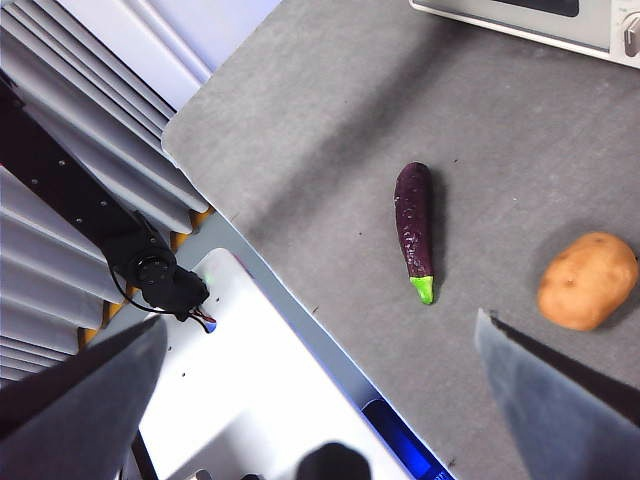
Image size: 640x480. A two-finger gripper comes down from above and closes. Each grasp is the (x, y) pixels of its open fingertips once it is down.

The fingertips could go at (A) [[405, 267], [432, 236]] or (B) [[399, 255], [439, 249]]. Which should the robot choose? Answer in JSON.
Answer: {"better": "B", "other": "finger_hits_object"}

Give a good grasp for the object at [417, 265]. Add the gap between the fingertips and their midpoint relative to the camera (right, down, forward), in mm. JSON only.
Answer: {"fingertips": [[392, 236], [442, 228]], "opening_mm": 58, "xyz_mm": [101, -6, 510]}

